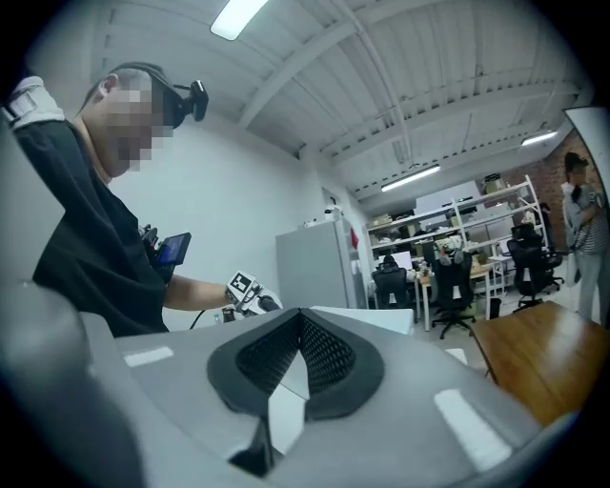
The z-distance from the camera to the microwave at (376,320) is 0.40 metres.
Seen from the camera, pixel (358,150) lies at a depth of 1.92 metres.
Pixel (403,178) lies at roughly 2.24 metres from the camera.
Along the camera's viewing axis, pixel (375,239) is 3.12 metres out.
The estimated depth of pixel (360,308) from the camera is 0.89 metres.
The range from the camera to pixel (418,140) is 1.77 metres.
